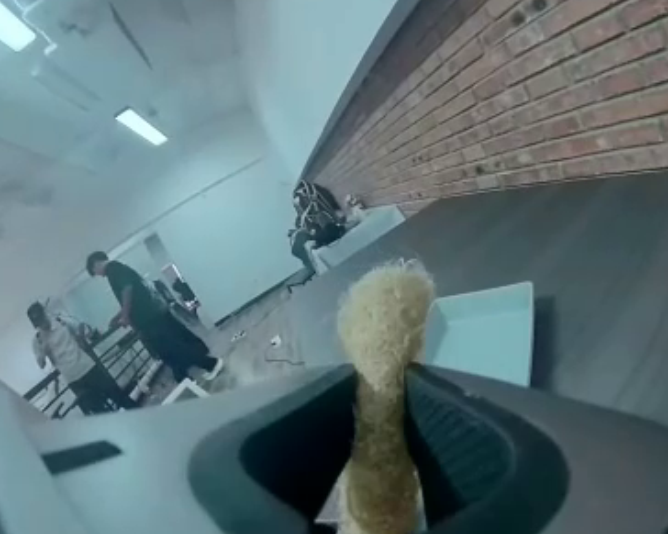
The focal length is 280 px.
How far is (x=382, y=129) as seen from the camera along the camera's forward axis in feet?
4.336

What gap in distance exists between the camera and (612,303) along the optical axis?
23.9 cm

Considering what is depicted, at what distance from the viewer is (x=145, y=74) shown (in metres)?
2.370

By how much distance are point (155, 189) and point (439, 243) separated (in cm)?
485.1

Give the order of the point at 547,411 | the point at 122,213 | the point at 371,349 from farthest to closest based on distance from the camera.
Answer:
the point at 122,213 > the point at 371,349 > the point at 547,411

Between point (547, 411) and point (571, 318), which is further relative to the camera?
point (571, 318)

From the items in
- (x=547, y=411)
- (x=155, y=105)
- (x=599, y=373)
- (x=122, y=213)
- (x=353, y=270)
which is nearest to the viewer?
(x=547, y=411)

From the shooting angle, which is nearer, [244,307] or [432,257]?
[432,257]

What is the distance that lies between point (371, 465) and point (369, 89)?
1.445 metres

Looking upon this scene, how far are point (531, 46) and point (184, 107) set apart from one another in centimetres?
439.0

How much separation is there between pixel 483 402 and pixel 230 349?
3.738 metres

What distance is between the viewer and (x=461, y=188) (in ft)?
3.332

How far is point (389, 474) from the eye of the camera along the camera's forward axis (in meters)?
0.105

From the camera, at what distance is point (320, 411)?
8.8 cm

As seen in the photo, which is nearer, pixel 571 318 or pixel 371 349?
pixel 371 349

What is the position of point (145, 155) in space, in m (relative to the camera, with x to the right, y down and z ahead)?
(-3.162, -1.731, 4.014)

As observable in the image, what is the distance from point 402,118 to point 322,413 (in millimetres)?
1277

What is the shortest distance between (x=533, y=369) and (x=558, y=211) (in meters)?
0.420

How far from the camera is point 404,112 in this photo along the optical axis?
3.499 ft

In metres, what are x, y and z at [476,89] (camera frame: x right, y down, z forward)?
(0.421, -0.538, 0.664)

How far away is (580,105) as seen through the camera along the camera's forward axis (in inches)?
16.34

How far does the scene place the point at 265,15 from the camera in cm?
146.1

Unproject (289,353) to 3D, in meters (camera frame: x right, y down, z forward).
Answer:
(-0.407, 0.768, 2.480)
